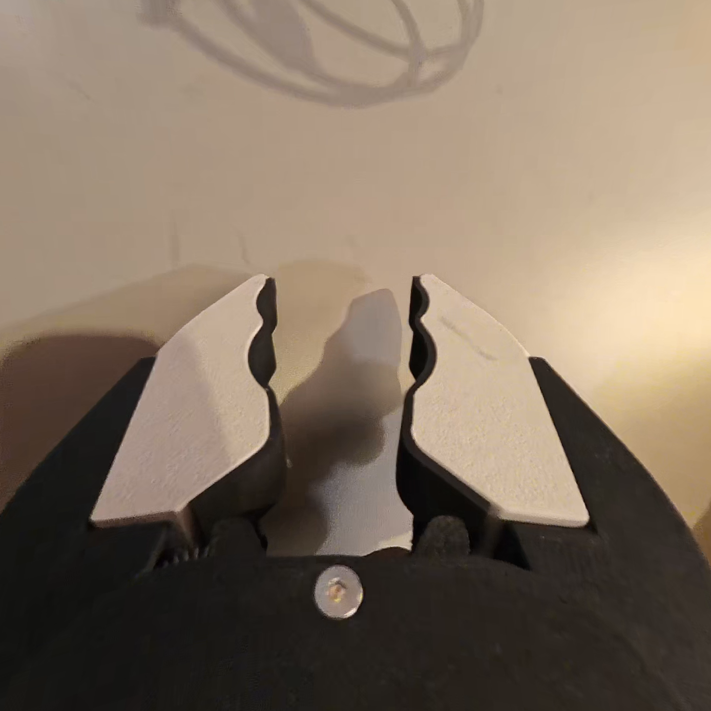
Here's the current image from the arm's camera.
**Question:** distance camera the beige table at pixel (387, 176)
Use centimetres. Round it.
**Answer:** 17 centimetres or so.

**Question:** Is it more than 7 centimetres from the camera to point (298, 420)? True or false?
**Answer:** True

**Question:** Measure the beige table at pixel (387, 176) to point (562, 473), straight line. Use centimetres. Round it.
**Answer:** Approximately 14 centimetres.

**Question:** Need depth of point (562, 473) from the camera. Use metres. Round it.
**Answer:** Roughly 0.07 metres.

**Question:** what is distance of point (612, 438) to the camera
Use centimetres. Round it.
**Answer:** Around 8 centimetres.

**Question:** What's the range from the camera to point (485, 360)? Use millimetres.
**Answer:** Depth: 93 millimetres.

